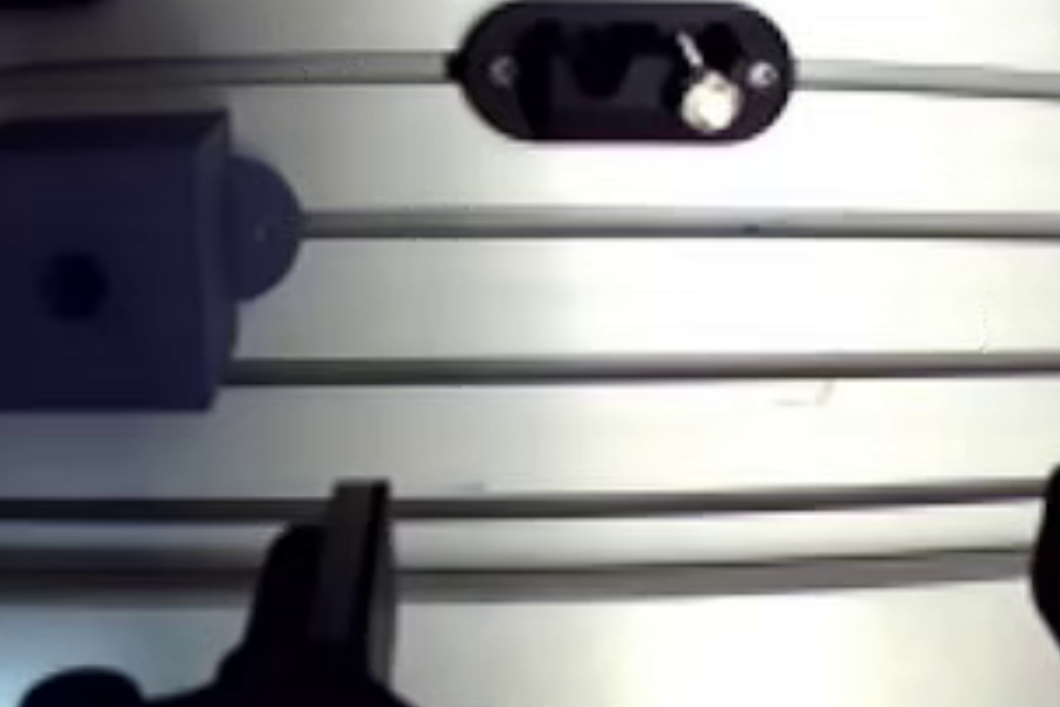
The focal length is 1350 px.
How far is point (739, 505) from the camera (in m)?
0.471
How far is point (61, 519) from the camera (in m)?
0.458
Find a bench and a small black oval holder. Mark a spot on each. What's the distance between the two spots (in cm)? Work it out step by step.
Bench: at (939, 348), depth ≈ 45.6 cm
Small black oval holder: at (550, 61), depth ≈ 40.3 cm
Offset in the image plane ≈ 16.5 cm
Depth offset = 45.6 − 40.3 = 5.3 cm
Total distance = √(offset in the image plane² + depth offset²) = √(16.5² + 5.3²) = 17.3 cm
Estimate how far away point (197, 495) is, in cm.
45.6
